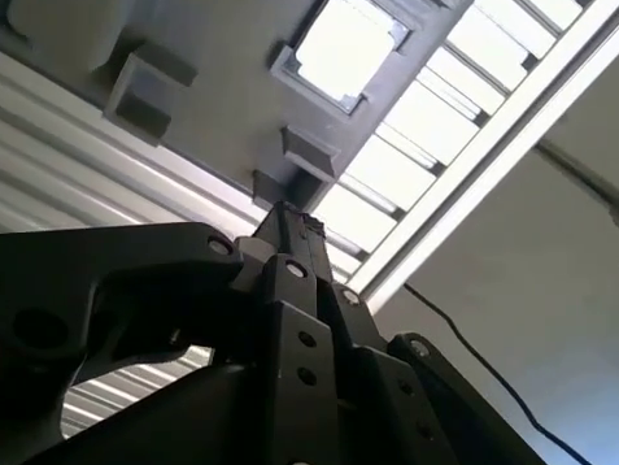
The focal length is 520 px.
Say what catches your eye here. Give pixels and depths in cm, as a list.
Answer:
- cpu (348, 42): 27.8 cm

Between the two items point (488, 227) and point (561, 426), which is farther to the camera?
point (561, 426)

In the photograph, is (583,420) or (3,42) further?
(583,420)

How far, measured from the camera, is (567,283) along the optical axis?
146.0 centimetres

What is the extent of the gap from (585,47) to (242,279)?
29.3 centimetres

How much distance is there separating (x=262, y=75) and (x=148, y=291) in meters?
0.228

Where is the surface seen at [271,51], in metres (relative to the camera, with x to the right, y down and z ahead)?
(-0.021, -0.101, 0.290)

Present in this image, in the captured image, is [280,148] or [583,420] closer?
[280,148]

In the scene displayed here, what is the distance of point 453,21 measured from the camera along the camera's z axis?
0.952 ft

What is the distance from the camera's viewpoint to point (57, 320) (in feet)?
0.230

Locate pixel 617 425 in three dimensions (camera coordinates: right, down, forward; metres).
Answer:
(1.054, 0.663, 1.796)

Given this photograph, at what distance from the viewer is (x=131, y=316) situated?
94 millimetres

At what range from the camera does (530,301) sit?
1483 mm

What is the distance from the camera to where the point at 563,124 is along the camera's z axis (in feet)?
3.998

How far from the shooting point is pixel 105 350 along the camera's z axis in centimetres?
9.0

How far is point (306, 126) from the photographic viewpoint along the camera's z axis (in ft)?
1.029

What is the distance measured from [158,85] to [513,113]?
0.216 m

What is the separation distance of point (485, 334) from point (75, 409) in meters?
1.328
